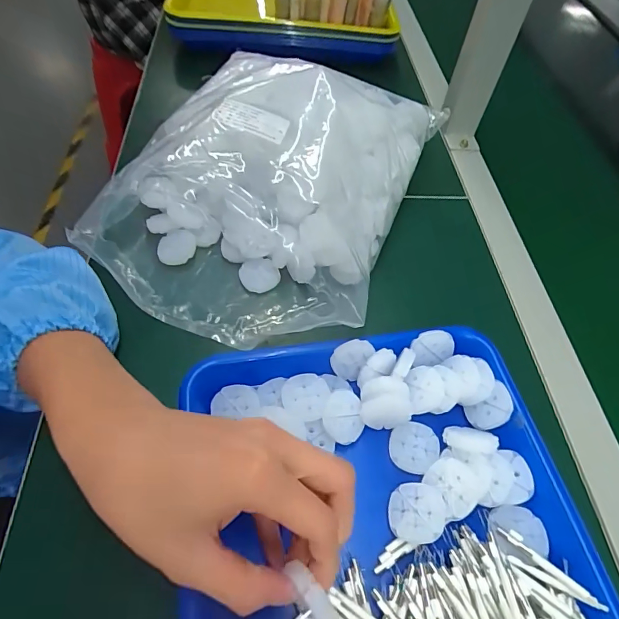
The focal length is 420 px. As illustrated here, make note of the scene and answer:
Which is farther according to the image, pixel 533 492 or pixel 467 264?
pixel 467 264

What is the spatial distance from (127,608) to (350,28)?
780mm

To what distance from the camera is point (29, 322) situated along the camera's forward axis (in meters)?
0.28

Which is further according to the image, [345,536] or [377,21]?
[377,21]

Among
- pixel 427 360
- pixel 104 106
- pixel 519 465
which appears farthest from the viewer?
pixel 104 106

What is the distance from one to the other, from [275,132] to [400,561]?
336 mm

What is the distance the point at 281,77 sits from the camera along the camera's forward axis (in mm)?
433

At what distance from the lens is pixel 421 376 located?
0.32m

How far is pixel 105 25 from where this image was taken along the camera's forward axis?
1111 mm

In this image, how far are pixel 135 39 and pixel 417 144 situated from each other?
3.398 feet

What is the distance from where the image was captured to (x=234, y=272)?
1.321ft

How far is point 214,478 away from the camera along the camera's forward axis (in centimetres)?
19.4

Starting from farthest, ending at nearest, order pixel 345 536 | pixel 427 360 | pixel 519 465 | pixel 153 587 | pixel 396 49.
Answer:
1. pixel 396 49
2. pixel 153 587
3. pixel 427 360
4. pixel 519 465
5. pixel 345 536

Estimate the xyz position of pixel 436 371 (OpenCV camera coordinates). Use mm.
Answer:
(97, 47, 323)

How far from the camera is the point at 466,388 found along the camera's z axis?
1.034 feet

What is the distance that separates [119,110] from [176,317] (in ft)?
3.94

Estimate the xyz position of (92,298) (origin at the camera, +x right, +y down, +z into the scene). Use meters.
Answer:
(-0.167, -0.008, 0.326)

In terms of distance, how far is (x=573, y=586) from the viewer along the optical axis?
0.802 feet

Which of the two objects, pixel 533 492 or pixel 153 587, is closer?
pixel 533 492

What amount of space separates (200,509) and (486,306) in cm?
53.4

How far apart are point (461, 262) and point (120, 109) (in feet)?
3.89

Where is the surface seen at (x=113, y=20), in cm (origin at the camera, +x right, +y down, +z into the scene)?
(-50.0, -73.8, 108.6)

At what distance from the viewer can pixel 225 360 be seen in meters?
0.32
